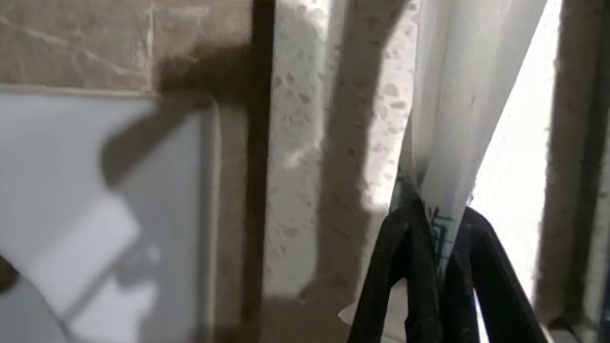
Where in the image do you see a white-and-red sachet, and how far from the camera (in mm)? I'd need a view that shows the white-and-red sachet, and this one doesn't.
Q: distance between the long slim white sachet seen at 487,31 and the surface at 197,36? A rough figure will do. 416 millimetres.
